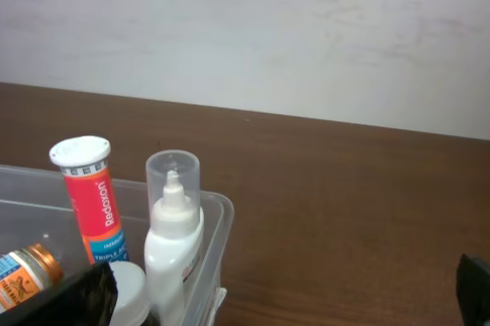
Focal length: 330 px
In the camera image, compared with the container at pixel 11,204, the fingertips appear lower.
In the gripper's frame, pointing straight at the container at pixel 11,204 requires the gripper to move down.
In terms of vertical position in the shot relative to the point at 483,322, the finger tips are further up.
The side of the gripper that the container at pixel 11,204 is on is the left.
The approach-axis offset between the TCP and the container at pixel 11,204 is 6.1 inches.
